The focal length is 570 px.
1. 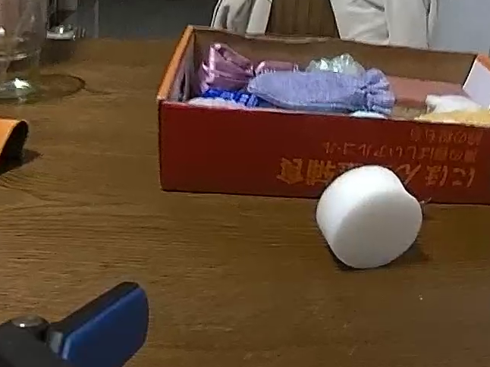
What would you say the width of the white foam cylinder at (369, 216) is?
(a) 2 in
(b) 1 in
(a)
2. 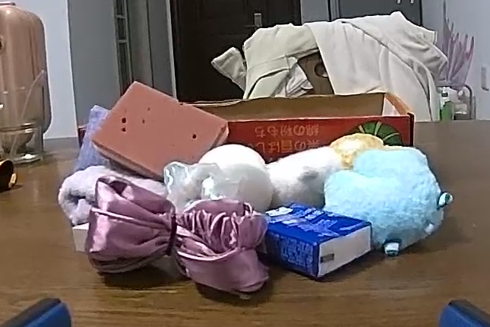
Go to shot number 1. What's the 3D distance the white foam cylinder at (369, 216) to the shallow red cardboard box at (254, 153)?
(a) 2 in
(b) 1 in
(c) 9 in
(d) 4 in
(d)
